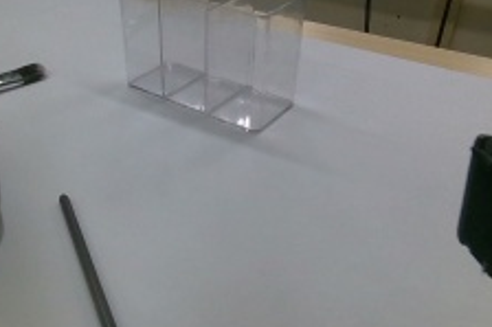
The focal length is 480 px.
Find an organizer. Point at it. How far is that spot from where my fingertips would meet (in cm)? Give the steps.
Where the fingertips would meet: pixel (223, 145), depth ≈ 11.2 cm
Organizer: pixel (214, 7), depth ≈ 30.3 cm
Forward = object depth − fingertip depth = 30.3 − 11.2 = 19.1 cm
Right of the fingertips ≈ 0.9 cm
Down from the fingertips ≈ -7.6 cm
Distance = √(forward² + right² + down²) = √(19.1² + 0.9² + (-7.6)²) = 20.6 cm
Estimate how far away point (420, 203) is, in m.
0.266
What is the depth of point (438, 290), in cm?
21.5
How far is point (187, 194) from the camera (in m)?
0.277
